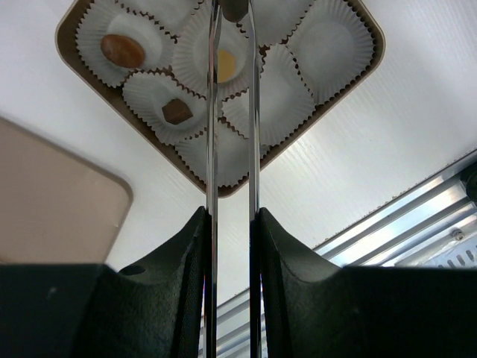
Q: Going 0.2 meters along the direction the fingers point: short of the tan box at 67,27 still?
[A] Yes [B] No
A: B
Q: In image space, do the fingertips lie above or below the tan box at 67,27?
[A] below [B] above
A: A
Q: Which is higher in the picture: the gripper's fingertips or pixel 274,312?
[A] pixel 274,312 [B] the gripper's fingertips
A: B
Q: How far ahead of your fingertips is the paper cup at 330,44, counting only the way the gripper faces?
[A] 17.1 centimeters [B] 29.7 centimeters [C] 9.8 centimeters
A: A
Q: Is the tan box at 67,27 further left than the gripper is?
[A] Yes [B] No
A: A
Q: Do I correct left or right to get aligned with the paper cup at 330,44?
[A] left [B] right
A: B
